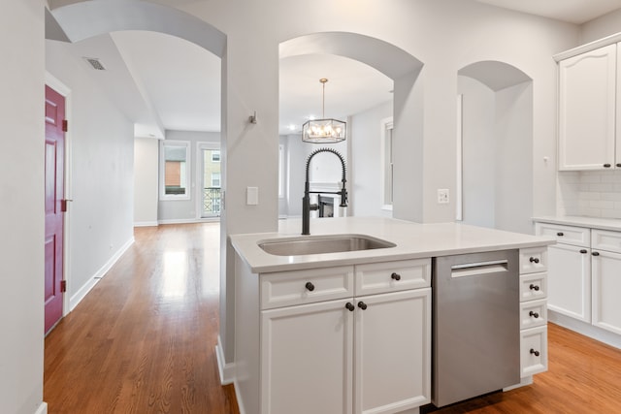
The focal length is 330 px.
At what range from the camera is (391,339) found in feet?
5.20

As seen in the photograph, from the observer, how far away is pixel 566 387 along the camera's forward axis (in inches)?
80.3

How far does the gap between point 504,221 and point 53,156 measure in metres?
4.26

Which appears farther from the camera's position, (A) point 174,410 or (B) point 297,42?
(B) point 297,42

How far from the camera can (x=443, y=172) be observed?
2656 millimetres

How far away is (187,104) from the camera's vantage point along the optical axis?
6.41 metres

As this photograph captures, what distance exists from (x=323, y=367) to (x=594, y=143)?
3.01 metres

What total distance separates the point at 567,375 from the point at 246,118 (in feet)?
8.65

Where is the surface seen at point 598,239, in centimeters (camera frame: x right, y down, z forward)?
(222, 25, 258)

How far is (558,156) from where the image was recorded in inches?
124

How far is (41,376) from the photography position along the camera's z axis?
5.70ft

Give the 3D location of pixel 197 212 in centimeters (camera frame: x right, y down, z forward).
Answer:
(-334, 17, 990)

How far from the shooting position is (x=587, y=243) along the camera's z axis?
2.65 meters

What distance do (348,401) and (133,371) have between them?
5.06 ft

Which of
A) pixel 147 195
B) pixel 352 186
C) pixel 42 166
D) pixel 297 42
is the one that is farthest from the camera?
pixel 147 195

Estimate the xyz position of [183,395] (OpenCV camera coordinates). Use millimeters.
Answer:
(-753, 1119, 1990)

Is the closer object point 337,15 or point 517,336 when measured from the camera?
point 517,336

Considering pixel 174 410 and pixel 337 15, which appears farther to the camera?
pixel 337 15

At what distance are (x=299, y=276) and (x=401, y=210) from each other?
1.68m

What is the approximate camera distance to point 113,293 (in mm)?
3771

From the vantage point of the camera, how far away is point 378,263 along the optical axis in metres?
1.54

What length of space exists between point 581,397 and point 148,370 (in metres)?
2.67

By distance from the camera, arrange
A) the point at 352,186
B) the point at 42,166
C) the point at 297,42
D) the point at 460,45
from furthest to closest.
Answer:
the point at 352,186 → the point at 460,45 → the point at 297,42 → the point at 42,166
